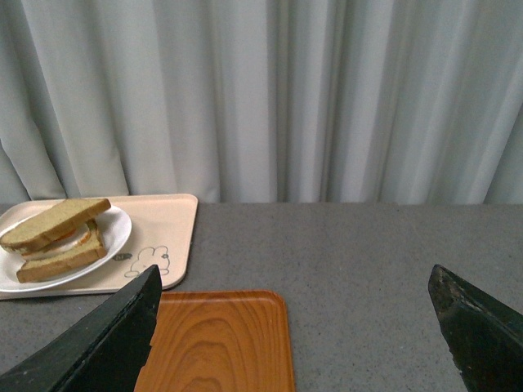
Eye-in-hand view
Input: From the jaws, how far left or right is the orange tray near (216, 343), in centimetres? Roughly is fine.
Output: left: 6 cm
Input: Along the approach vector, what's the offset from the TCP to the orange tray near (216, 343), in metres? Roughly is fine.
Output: 0.18 m
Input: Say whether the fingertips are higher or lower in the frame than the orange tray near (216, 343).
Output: higher
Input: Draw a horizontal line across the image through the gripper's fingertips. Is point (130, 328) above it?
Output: no
